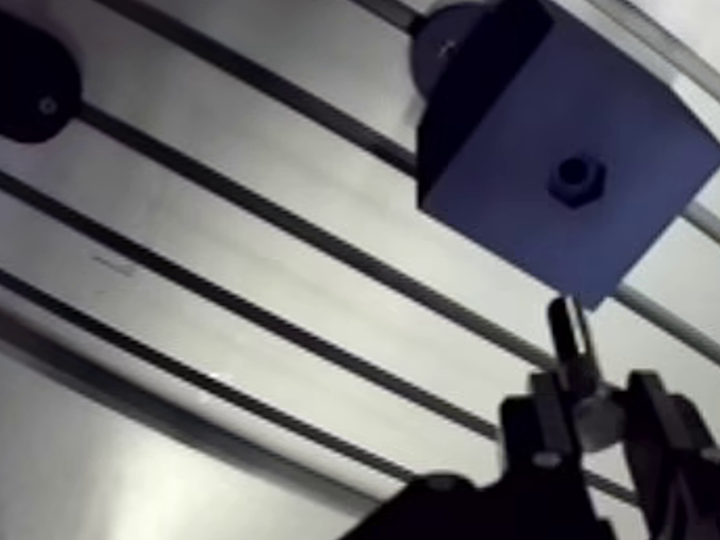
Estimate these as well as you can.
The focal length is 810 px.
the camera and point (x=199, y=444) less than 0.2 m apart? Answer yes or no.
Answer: no
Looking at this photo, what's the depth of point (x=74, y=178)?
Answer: 0.335 m
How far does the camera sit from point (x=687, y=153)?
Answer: 0.240 m
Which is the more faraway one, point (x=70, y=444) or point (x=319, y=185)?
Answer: point (x=70, y=444)
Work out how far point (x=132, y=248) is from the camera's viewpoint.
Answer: 0.358 m
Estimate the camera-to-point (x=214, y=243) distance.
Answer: 0.349 m
